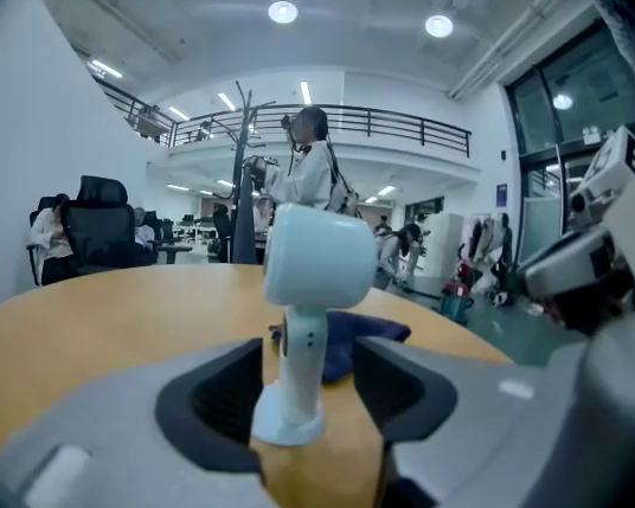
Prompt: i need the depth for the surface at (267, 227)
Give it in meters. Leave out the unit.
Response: 2.120

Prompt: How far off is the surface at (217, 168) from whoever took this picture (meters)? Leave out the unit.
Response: 3.815

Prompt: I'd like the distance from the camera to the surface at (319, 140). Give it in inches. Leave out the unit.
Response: 35.3

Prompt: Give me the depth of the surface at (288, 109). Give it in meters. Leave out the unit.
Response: 3.136

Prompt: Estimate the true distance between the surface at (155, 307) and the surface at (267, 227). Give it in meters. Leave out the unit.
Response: 1.950

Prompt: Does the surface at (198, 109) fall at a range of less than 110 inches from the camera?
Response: No

